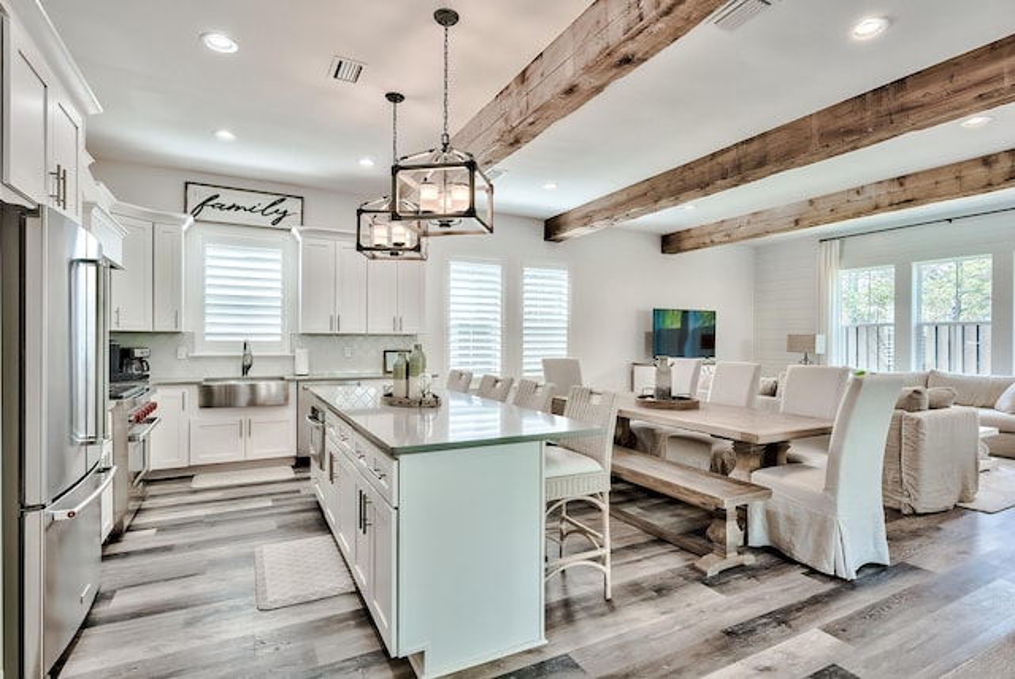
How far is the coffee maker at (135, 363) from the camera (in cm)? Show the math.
Edge pixels: (135, 346), (135, 380)
Physical size: about 30.3 cm
Size in pixels = 380 - 346 = 34 px
Focal length: about 520 px
Distance = focal length * physical size / size in pixels = 520 * 30.3 / 34 = 463.4 cm
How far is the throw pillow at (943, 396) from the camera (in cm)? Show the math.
Edge pixels: (927, 396), (957, 396)
Physical size: about 24.1 cm
Size in pixels = 957 - 927 = 30 px
Distance = focal length * physical size / size in pixels = 520 * 24.1 / 30 = 417.7 cm
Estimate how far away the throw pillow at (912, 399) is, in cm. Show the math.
Edge pixels: (896, 401), (928, 401)
Physical size: about 24.5 cm
Size in pixels = 928 - 896 = 32 px
Distance = focal length * physical size / size in pixels = 520 * 24.5 / 32 = 398.1 cm
